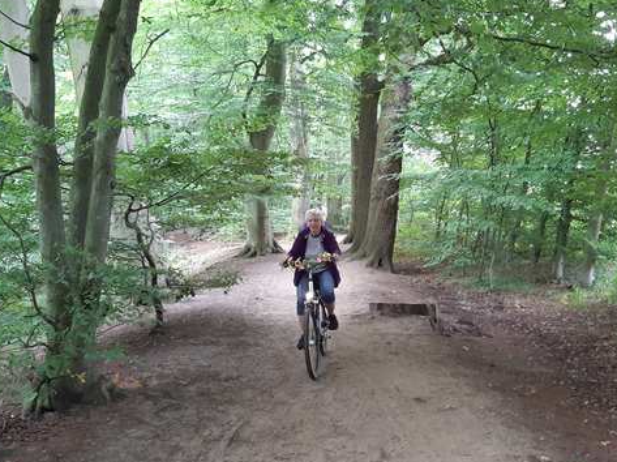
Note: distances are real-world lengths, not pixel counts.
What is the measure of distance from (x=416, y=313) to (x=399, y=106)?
20.3ft

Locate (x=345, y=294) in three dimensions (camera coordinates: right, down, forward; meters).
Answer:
(0.73, 1.26, 11.51)

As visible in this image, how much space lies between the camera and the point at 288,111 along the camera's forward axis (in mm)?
18257

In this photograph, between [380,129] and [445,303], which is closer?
[445,303]

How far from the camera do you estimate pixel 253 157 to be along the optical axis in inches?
302

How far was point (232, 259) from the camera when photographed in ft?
58.8

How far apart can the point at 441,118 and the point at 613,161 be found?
9.83 ft

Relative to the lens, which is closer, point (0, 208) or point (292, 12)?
point (0, 208)

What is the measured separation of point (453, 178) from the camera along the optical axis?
1208cm

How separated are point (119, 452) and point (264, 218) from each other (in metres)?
13.2

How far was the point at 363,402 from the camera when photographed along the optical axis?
6020 millimetres

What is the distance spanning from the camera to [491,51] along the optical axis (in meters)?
6.00

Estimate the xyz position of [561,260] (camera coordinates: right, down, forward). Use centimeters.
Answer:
(582, 68, 1321)

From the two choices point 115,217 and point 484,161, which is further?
point 484,161

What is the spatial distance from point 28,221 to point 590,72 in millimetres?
6833

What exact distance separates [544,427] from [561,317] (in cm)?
511

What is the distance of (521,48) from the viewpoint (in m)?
6.26

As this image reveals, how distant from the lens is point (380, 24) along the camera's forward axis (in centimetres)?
715

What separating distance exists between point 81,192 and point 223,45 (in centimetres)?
1084

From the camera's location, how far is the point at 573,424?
5.55 metres

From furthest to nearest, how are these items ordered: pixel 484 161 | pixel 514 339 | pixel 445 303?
pixel 484 161
pixel 445 303
pixel 514 339

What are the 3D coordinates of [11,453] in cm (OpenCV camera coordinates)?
(-238, 179, 475)

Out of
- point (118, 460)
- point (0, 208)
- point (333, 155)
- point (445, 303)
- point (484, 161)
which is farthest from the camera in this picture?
point (333, 155)
